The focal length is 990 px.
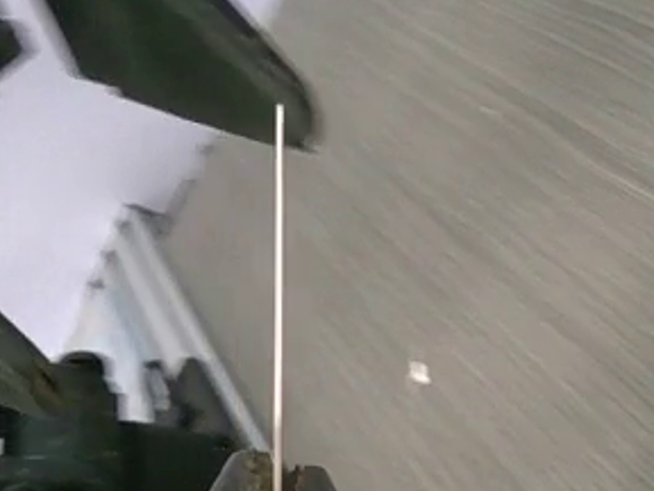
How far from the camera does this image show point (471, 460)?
0.420 metres

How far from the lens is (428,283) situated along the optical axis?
476mm

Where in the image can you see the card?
(278, 292)

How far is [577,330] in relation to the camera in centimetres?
39.2

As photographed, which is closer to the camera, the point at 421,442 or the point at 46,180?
the point at 421,442

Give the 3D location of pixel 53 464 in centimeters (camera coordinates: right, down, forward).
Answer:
(-13.6, 10.9, 47.5)

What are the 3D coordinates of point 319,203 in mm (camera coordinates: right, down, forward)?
(-5, -23, 577)

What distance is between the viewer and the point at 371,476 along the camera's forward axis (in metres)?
0.470

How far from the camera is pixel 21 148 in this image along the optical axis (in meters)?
0.761

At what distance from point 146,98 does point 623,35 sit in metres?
0.266

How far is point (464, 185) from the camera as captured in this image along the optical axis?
0.475m

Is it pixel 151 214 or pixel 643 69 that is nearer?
pixel 643 69

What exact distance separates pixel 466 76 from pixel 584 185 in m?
0.110

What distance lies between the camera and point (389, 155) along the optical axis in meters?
0.532

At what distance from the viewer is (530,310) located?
1.367 ft

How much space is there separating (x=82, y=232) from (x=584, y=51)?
49.9 cm

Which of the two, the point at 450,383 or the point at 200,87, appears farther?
the point at 450,383

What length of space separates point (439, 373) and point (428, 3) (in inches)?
8.16
